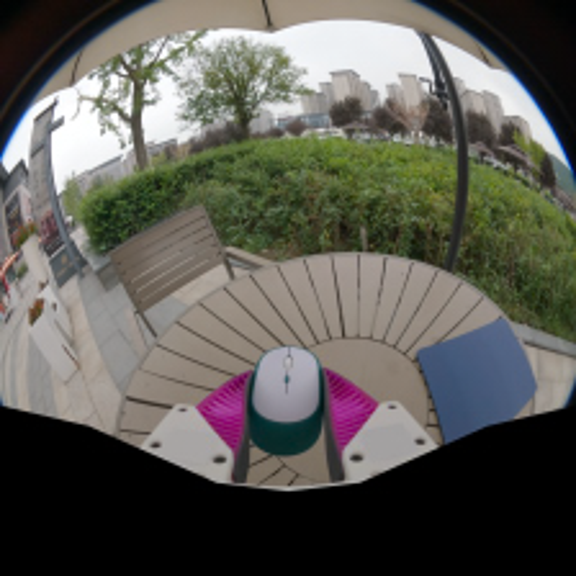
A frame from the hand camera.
> Where along the depth axis is the spot at pixel [263, 307], counting from the camera in m? Leave out the unit.
0.453
> Where along the depth axis is the spot at pixel [176, 181], counting from the camera in m? Leave out the unit.
2.735
> Between the spot at pixel [163, 135] and the spot at pixel [147, 399], which is nearer the lens?
spot at pixel [147, 399]
> Estimate the distance between the camera and the spot at pixel [453, 255]. Answer in m. Leave out the unit.
0.719
